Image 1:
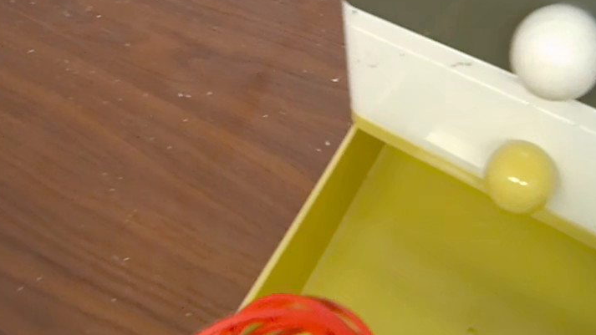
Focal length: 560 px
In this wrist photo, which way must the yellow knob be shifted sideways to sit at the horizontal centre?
left
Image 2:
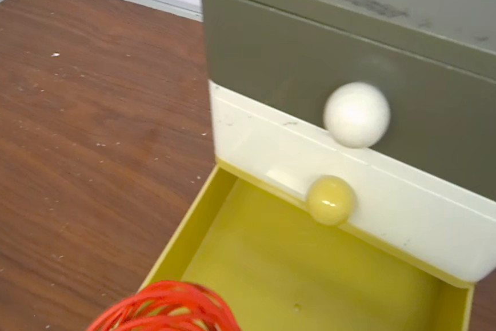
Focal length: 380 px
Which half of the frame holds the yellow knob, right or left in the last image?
right
